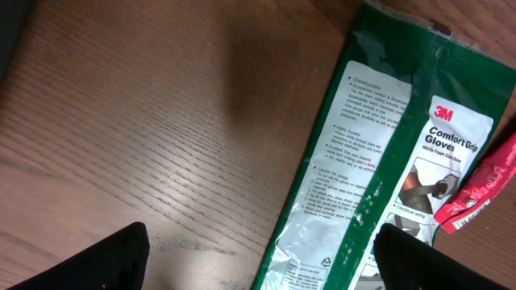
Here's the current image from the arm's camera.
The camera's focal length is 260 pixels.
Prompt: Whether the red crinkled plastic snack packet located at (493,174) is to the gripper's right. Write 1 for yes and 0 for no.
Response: 1

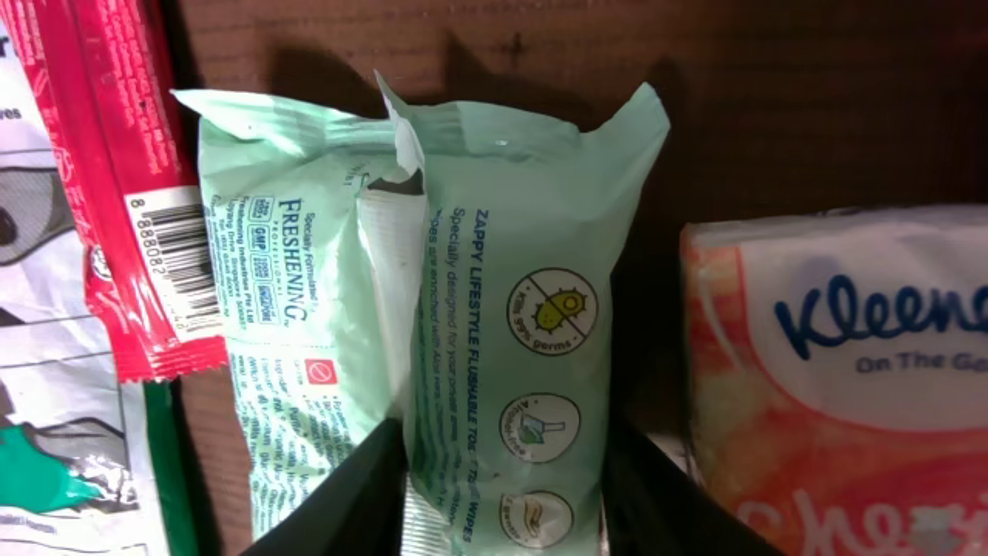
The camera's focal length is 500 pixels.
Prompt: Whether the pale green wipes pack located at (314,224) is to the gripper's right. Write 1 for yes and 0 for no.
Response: 0

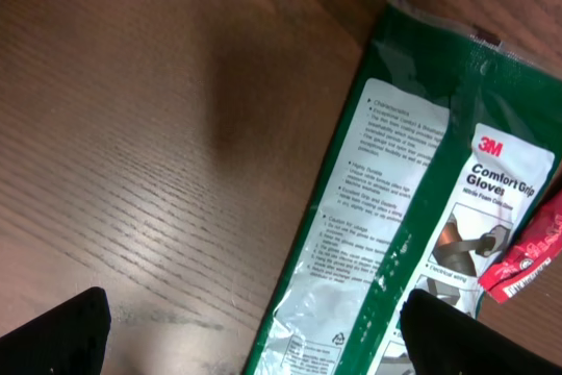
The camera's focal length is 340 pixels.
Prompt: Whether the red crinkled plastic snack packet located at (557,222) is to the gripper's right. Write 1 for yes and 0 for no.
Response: 1

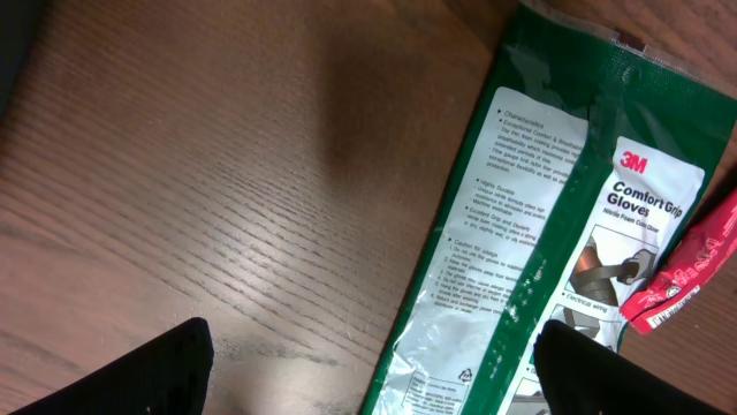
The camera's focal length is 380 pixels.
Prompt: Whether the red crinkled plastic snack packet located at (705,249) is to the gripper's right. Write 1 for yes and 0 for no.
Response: 1

